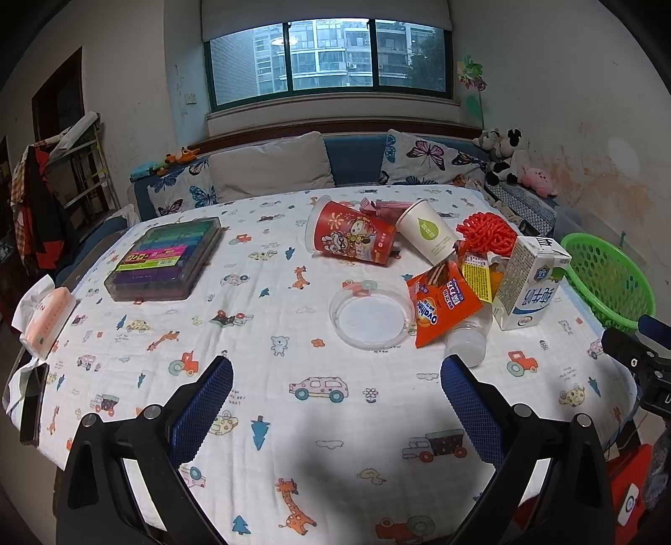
- which farther the spot at (368, 356) vs the spot at (322, 282): The spot at (322, 282)
- the spot at (339, 358) observed depth: 254 mm
- camera-to-spot at (414, 268) distance: 360 mm
